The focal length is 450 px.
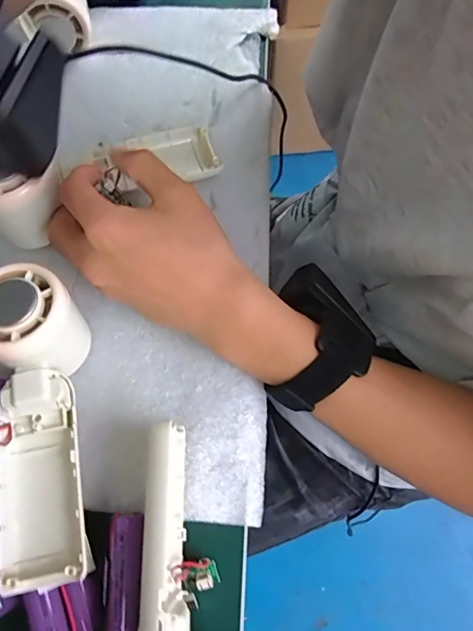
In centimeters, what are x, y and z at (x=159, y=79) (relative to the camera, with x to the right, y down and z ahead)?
(-6.3, -18.6, 36.8)

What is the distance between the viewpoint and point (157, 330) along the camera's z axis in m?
0.291

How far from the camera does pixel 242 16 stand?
1.316 feet

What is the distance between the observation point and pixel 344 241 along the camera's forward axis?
1.079 ft

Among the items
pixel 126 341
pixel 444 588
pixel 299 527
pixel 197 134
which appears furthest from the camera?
pixel 444 588

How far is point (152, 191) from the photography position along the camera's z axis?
0.256 meters

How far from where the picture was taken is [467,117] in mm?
229

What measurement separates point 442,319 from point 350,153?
121mm

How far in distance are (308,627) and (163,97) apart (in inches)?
36.03

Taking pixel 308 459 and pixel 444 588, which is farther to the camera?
pixel 444 588

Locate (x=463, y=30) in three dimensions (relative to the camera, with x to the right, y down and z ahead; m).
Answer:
(0.098, -0.124, 0.216)

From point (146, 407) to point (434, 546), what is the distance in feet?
2.924

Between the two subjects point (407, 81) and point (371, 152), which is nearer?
point (407, 81)

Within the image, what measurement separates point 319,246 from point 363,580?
0.771 meters

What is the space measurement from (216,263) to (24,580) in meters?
0.183

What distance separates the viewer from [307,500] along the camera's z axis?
43.1 centimetres

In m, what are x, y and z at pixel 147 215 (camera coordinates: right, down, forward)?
(-0.049, -0.053, 0.245)

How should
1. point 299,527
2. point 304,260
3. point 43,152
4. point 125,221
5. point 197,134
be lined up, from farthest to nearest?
1. point 299,527
2. point 304,260
3. point 197,134
4. point 125,221
5. point 43,152

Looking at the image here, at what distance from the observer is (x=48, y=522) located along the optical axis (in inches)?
8.58

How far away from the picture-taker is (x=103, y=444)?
0.839ft

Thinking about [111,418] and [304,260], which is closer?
[111,418]

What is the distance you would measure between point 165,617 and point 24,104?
0.745ft

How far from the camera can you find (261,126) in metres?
0.350
